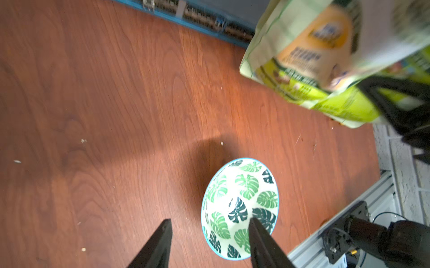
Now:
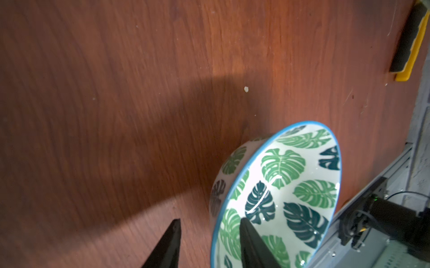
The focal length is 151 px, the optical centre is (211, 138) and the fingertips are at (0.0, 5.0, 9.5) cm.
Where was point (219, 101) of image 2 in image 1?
[207, 150]
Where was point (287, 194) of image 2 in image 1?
[253, 203]
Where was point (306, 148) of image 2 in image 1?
[255, 172]
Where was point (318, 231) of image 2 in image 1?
[270, 223]
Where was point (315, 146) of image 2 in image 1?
[257, 170]
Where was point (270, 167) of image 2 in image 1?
[241, 186]
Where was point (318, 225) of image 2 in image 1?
[270, 219]
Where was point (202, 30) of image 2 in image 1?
[197, 121]
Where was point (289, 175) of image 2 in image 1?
[253, 190]
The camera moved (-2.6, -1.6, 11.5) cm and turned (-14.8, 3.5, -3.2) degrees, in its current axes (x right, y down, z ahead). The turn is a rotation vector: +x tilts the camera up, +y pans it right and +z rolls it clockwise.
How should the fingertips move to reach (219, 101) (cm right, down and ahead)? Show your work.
In image 1: (207, 150)
Lens distortion: small
Corrected for the turn = (207, 150) rotated by (14.8, -3.5, 3.2) degrees = (198, 110)
Shift in x = 198 − 219 = -21 px
Pixels from centre = 198 − 211 = -13 px
Depth = (focal length × move right − pixels from centre × move ahead) ÷ shift = (151 × (-2.6) − (-13) × 11.5) ÷ (-21) = (-392.6 − (-149.5)) ÷ (-21) = -243.1 ÷ (-21) = 11.6 cm
Right of the camera = (x − centre x) × depth ÷ focal length = (219 − 211) × 11.6 ÷ 151 = 0.6 cm
Down from the camera = (y − centre y) × depth ÷ focal length = (101 − 138) × 11.6 ÷ 151 = -2.8 cm
From the fingertips = (right, down, depth) − fingertips = (0.6, -2.8, 11.6) − (0.0, 5.0, 9.5) = (0.6, -7.8, 2.1) cm
Is that point where the fingertips would close? no
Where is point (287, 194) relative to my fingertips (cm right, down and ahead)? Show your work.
In image 1: (253, 203)
Lens distortion: small
Corrected for the turn = (253, 203) rotated by (14.8, -3.5, 3.2) degrees = (238, 162)
Shift in x = 238 − 287 = -49 px
Pixels from centre = 238 − 211 = 27 px
Depth = (focal length × move right − pixels from centre × move ahead) ÷ shift = (151 × (-2.6) − 27 × 11.5) ÷ (-49) = (-392.6 − 310.5) ÷ (-49) = -703.1 ÷ (-49) = 14.3 cm
Right of the camera ≈ 7.1 cm
Down from the camera ≈ 5.0 cm
From the fingertips = (right, down, depth) − fingertips = (7.1, 5.0, 14.3) − (0.0, 5.0, 9.5) = (7.1, 0.0, 4.8) cm
Is that point where the fingertips would close? no
